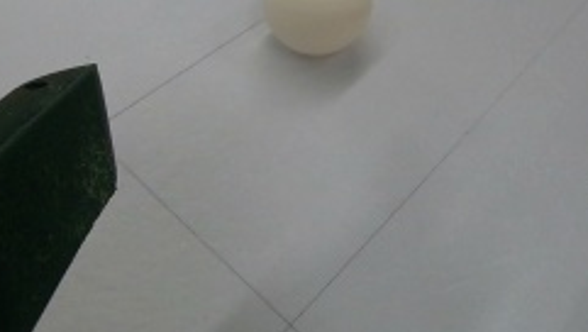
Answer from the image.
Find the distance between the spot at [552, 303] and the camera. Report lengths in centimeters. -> Approximately 14.5cm
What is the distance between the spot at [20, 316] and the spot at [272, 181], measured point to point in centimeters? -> Approximately 9.8cm
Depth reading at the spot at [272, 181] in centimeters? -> Approximately 16.5cm
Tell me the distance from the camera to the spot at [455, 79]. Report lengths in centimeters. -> Approximately 19.3cm
